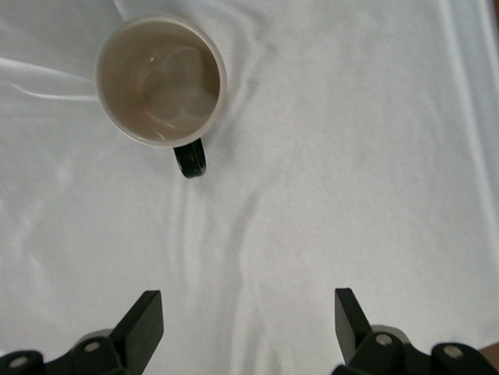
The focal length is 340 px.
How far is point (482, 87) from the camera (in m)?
0.350
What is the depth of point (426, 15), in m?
0.332
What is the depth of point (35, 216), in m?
0.334
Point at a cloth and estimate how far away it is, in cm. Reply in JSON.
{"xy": [366, 171], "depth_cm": 35.7}
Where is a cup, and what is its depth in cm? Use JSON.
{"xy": [160, 74], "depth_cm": 31.6}
